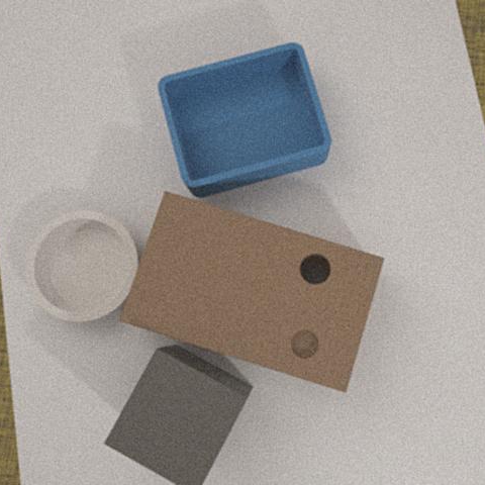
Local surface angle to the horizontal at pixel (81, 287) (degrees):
0
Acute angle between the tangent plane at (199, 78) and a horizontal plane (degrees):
89
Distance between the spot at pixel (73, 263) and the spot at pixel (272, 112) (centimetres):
15.4
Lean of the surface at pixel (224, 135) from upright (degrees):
90
